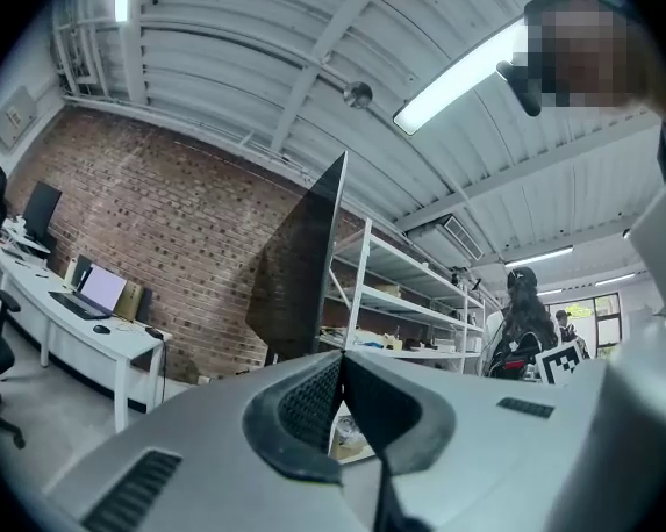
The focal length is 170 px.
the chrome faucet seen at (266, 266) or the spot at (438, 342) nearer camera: Can't see any chrome faucet
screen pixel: (303, 270)
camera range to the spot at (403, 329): 2.21 m
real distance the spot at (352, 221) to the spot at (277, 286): 1.60 m
